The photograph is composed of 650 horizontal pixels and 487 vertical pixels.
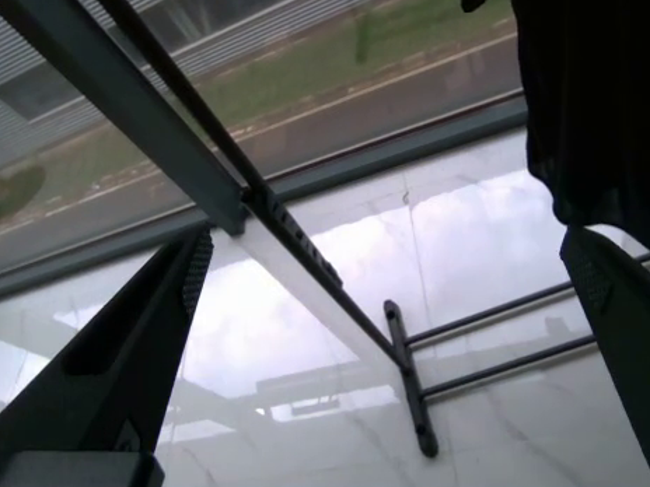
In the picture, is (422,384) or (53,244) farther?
(53,244)

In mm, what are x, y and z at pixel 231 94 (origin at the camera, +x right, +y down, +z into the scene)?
(-272, -434, 1336)

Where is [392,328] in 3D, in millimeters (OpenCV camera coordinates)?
(178, 225, 1194)

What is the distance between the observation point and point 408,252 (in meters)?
1.340

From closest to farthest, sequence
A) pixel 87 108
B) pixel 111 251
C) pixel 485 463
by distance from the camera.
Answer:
1. pixel 485 463
2. pixel 87 108
3. pixel 111 251

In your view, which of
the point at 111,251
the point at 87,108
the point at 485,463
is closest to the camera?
the point at 485,463

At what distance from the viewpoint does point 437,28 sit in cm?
120.9

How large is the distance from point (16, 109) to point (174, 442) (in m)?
1.036

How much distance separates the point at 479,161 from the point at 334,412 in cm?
87.0

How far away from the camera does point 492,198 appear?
132.4 centimetres

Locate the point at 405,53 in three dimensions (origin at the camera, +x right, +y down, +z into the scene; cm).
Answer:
(22.4, -53.1, 126.4)

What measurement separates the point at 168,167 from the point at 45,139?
0.403 m

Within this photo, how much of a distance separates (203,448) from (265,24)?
112.0 centimetres

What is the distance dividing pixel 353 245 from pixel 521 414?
0.682 meters

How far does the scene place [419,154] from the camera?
1.494 meters

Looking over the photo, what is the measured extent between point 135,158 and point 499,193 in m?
1.147

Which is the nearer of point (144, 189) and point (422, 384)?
point (422, 384)

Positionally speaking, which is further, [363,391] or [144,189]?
[144,189]

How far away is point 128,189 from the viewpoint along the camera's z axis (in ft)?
5.257

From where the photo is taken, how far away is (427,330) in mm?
1169

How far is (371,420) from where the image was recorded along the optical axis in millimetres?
1108

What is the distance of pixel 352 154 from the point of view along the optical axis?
1.548 metres

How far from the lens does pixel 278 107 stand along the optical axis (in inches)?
54.55
